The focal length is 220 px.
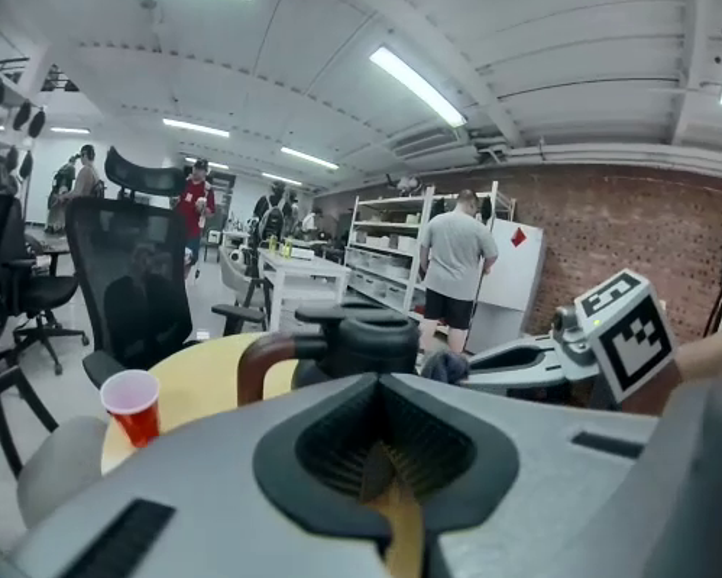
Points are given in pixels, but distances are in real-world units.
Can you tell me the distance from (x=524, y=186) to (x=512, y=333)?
199.6 centimetres

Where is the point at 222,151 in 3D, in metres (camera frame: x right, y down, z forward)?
(-3.591, -3.387, 4.453)

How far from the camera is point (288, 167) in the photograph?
519.2cm

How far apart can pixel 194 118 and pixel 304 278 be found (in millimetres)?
4426

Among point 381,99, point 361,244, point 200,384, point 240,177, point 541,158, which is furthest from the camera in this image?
point 240,177

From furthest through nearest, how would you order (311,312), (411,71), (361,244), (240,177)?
(240,177) > (361,244) > (411,71) > (311,312)

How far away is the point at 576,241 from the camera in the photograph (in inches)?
73.60

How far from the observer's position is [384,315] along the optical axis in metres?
0.207

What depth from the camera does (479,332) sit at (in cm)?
240.4

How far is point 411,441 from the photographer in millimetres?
85

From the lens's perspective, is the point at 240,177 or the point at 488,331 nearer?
the point at 488,331

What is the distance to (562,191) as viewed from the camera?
1.941 meters

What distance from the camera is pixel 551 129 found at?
5.808ft

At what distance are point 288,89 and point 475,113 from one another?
2.545m

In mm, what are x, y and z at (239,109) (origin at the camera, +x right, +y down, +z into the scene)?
(-2184, -3052, 2841)

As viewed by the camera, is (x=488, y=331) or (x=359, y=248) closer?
(x=488, y=331)

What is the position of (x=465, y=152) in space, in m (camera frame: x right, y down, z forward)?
(1.501, -1.961, 2.613)

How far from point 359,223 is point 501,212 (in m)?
2.646

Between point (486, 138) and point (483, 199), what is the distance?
1044 mm

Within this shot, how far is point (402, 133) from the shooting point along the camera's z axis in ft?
9.777

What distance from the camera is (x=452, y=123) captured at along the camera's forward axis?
6.283ft

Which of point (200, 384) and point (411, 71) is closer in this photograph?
point (200, 384)

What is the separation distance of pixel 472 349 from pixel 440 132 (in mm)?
2981
